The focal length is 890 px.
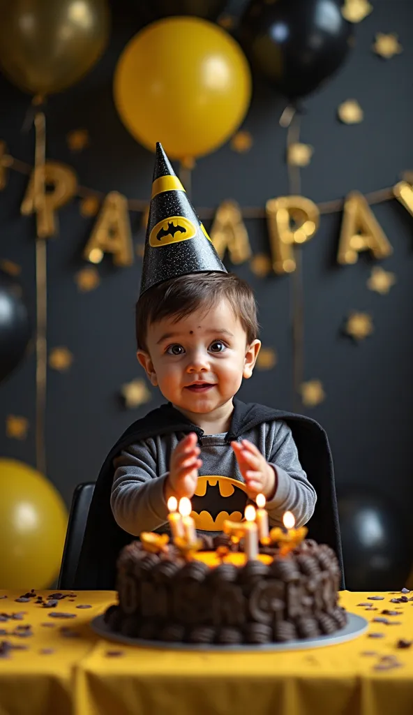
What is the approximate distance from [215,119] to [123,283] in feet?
2.67

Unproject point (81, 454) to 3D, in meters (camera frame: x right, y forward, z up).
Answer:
(-0.49, 3.49, -0.38)

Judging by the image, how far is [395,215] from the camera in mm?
3467

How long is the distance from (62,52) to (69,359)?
3.78 feet

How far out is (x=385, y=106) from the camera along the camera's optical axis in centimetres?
350

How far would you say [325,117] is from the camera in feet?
11.5

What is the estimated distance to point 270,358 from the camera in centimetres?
348

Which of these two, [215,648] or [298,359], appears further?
[298,359]

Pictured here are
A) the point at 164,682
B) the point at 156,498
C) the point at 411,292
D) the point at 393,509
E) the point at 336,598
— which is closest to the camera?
the point at 164,682

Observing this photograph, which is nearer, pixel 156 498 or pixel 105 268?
pixel 156 498

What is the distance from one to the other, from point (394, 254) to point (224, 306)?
6.58 feet

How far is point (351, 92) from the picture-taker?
3.52 metres

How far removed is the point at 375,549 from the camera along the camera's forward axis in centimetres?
279

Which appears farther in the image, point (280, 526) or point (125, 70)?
point (125, 70)

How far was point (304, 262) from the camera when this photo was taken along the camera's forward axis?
3488mm

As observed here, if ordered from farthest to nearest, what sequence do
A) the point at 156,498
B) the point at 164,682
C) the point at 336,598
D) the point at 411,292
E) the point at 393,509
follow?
the point at 411,292 > the point at 393,509 > the point at 156,498 > the point at 336,598 > the point at 164,682

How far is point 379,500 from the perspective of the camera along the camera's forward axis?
2928 mm

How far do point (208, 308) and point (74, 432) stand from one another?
2.01m

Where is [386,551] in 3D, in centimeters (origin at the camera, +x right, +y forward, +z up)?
(57, 281, -62)

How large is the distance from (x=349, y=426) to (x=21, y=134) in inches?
68.4

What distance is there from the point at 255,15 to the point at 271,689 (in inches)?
108

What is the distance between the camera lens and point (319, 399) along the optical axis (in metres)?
3.47

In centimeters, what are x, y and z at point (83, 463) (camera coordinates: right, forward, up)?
(-48, 349, -41)
